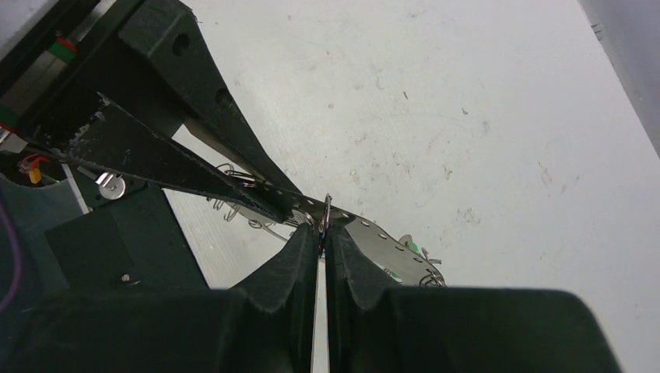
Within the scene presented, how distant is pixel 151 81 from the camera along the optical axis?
121 millimetres

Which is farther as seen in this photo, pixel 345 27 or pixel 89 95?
pixel 345 27

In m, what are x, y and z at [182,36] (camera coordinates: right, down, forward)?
(-0.048, -0.050, 0.112)

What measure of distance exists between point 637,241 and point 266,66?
2.016 ft

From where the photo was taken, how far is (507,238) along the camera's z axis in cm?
48.0

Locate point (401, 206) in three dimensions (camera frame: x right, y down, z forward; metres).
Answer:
(0.101, 0.028, 0.459)

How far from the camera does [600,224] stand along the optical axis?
20.03 inches

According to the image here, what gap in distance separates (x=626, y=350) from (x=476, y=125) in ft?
1.305

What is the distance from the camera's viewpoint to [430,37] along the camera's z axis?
495 millimetres

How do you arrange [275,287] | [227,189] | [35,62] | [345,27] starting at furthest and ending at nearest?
1. [345,27]
2. [227,189]
3. [35,62]
4. [275,287]

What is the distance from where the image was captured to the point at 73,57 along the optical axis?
3.80 inches

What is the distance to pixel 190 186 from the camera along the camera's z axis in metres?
0.144

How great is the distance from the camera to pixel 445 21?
0.503 metres

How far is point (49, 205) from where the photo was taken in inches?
15.25

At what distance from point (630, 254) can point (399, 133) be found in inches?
16.06

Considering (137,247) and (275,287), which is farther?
(137,247)

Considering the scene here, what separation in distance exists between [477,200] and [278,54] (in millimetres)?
344

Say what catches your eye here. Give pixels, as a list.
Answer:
- thin flat silvery key (328,208)
